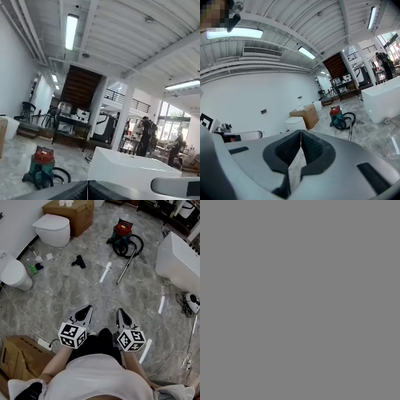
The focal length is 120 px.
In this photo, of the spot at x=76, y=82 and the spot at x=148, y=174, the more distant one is the spot at x=76, y=82.
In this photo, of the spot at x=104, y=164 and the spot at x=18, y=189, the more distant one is the spot at x=104, y=164.
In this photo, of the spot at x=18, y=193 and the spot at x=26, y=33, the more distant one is the spot at x=26, y=33.
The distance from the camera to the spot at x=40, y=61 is 4.2 m.
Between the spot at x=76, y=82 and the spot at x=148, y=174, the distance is 4.4 m.
